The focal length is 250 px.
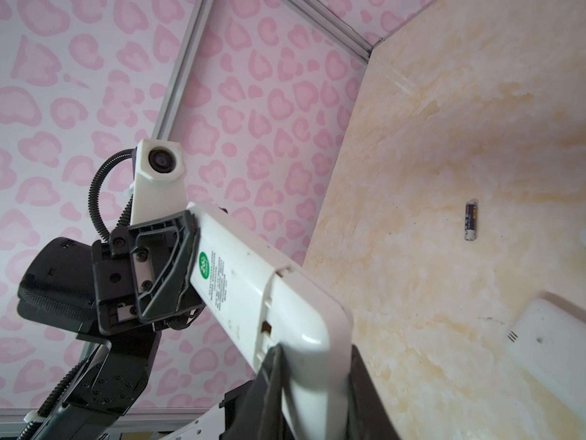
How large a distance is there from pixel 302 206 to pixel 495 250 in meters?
0.504

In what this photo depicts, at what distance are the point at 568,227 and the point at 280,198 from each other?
561 millimetres

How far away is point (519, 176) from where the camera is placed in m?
0.239

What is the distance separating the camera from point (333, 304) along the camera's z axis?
8.5 centimetres

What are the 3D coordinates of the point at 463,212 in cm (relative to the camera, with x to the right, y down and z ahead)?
(20.6, -0.8, 28.2)

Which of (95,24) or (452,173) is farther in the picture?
(95,24)

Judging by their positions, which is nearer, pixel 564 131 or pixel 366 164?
pixel 564 131

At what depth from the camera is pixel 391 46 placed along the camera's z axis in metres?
0.545

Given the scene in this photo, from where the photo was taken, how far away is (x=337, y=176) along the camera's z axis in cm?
59.6

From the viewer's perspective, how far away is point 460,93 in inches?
13.21

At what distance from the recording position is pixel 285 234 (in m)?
0.702

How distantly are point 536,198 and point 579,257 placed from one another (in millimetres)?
60

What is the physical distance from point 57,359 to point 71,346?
3.5cm

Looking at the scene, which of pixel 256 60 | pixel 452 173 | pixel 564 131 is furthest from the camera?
pixel 256 60

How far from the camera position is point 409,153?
0.395 m

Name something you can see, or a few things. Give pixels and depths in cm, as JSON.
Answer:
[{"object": "back cover", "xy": [303, 304], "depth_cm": 8.7}]

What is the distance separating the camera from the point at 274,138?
2.151 ft

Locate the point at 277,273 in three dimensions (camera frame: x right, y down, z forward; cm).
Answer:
(-0.6, 2.1, 10.4)
